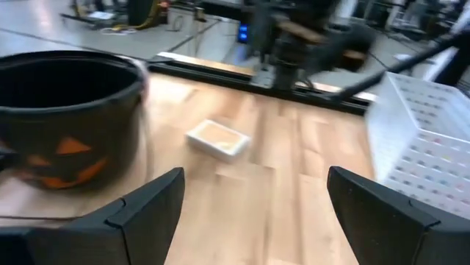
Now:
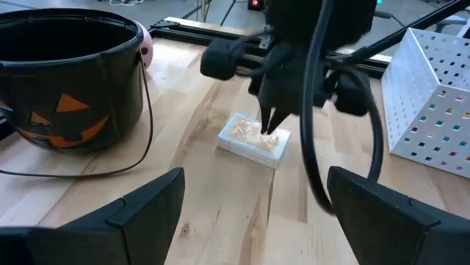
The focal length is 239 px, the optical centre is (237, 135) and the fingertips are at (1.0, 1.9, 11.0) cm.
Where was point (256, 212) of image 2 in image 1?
[252, 255]
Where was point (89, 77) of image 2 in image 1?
[94, 121]
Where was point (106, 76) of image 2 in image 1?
[110, 119]
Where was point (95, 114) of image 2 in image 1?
[96, 155]
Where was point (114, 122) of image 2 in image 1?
[113, 161]
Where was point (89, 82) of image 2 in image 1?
[94, 125]
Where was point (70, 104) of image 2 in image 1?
[72, 146]
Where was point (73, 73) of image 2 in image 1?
[80, 118]
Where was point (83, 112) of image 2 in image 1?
[84, 154]
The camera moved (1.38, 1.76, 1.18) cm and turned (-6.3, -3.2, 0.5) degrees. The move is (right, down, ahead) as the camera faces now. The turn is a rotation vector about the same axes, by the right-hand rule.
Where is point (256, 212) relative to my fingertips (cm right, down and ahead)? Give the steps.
In image 1: (252, 255)
Lens distortion: small, but the point shifts too little to triangulate reliably
Estimated depth ≈ 27.1 cm
Right of the camera = (x - centre x) × depth / focal length = (256 - 237) × 27.1 / 239 = 2.2 cm
Down from the camera = (y - centre y) × depth / focal length = (212 - 135) × 27.1 / 239 = 8.7 cm
Offset = (right, down, depth) - fingertips = (2.2, 8.7, 27.1) - (1.0, 1.9, 11.0) = (1.2, 6.8, 16.1) cm
Between the fingers? no
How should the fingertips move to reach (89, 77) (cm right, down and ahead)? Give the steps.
In image 1: (94, 121)
Lens distortion: small
Without the rotation = (94, 121) rotated by (6.3, 3.2, -0.5) degrees = (110, 96)
Parallax in x = 110 - 89 = 21 px
Pixels from centre = 110 - 237 = -127 px
Depth = (focal length × move right - pixels from centre × move ahead) / parallax = (239 × 1.38 - (-127) × 1.18) / 21 = (329.82 - (-149.86)) / 21 = 479.68 / 21 = 22.8 cm
Right of the camera = (x - centre x) × depth / focal length = (89 - 237) × 22.8 / 239 = -14.1 cm
Down from the camera = (y - centre y) × depth / focal length = (77 - 135) × 22.8 / 239 = -5.5 cm
Offset = (right, down, depth) - fingertips = (-14.1, -5.5, 22.8) - (1.0, 1.9, 11.0) = (-15.1, -7.4, 11.8) cm
Between the fingers? no
